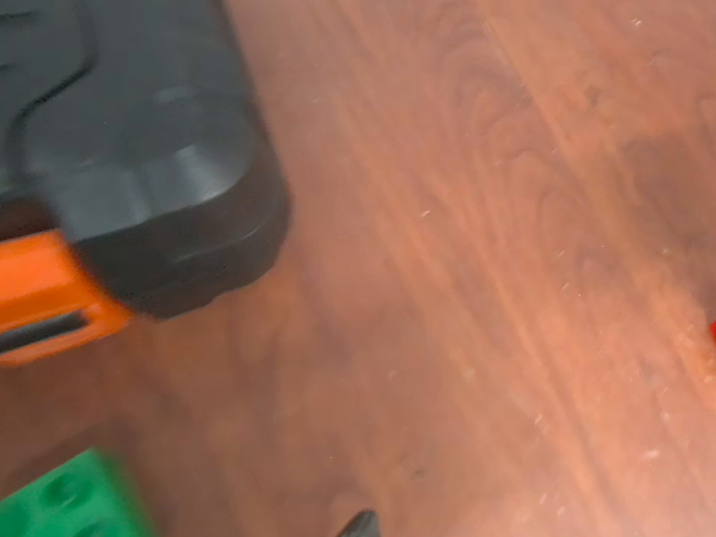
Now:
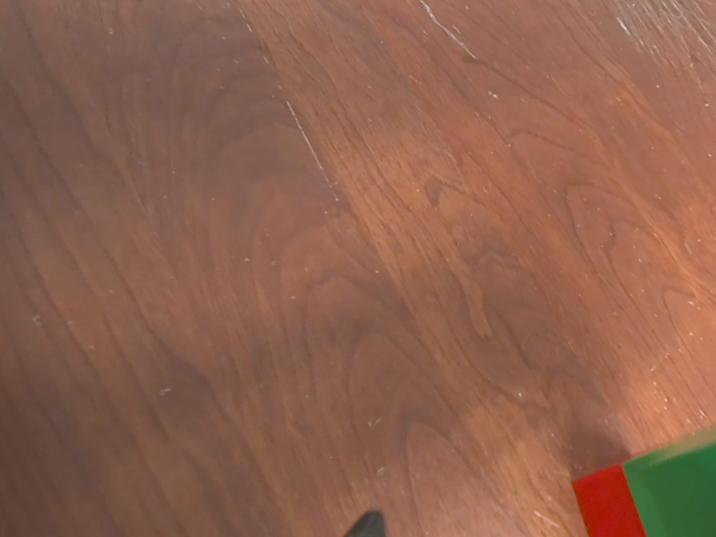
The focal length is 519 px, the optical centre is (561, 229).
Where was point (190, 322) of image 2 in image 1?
[435, 171]
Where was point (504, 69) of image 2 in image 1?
[645, 1]
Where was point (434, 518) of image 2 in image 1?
[605, 323]
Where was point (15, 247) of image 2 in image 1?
[329, 113]
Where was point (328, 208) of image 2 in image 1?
[518, 103]
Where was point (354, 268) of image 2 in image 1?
[539, 146]
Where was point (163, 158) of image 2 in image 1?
[408, 61]
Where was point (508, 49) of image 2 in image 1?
out of view
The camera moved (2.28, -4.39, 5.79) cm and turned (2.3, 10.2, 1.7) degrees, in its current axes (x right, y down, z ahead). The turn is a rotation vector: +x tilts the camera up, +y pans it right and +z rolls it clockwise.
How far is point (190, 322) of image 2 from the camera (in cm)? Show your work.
Match in image 1: (435, 171)
Lens distortion: small
Corrected for the turn = (435, 171) rotated by (-2.3, -10.2, -1.7) degrees = (331, 195)
Parallax in x = 331 - 190 = 141 px
Pixels from centre = 331 - 561 = -230 px
Depth = (focal length * move right - pixels from centre * move ahead) / parallax = (519 * 2.28 - (-230) * 5.79) / 141 = (1183.32 - (-1331.7)) / 141 = 2515.02 / 141 = 17.8 cm
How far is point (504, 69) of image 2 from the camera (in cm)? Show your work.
Match in image 1: (645, 1)
Lens distortion: small, but non-square pixels can throw off triangulation
Depth by eye ~ 30.4 cm
